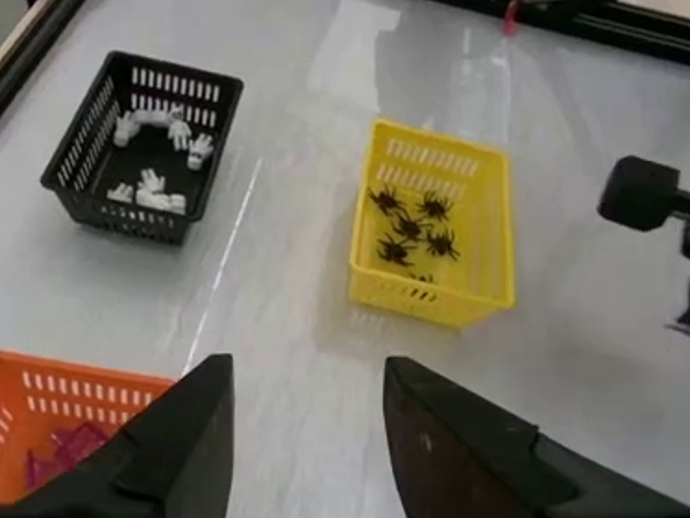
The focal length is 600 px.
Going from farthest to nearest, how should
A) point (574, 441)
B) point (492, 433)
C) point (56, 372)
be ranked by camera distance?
point (574, 441) > point (56, 372) > point (492, 433)

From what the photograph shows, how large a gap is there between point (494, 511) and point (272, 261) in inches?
15.45

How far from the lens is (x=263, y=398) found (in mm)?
389

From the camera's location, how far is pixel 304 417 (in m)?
0.39

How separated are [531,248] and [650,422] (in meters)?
0.16

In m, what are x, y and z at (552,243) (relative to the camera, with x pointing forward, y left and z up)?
(0.537, -0.172, 0.013)

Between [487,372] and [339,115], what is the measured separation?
0.888 ft

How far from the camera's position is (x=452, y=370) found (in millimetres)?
439

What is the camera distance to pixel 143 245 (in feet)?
1.42

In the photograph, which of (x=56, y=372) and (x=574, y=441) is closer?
(x=56, y=372)

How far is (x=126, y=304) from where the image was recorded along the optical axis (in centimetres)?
40.3

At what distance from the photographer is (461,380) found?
43.6 centimetres

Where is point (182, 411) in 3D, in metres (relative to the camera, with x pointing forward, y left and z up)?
(0.078, 0.022, -0.021)

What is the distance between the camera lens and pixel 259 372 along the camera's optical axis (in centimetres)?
39.9

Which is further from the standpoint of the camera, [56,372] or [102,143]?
[102,143]

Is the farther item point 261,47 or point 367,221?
point 261,47

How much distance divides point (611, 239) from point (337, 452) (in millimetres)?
323

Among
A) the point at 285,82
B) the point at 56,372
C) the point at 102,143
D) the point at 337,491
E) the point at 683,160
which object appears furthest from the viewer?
the point at 683,160

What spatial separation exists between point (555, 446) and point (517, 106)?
23.96 inches

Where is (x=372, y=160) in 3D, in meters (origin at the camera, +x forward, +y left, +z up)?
(0.482, -0.020, 0.077)

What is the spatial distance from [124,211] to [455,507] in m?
0.36

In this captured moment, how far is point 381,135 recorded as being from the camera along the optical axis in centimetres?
49.5

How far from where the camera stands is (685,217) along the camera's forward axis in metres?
0.43
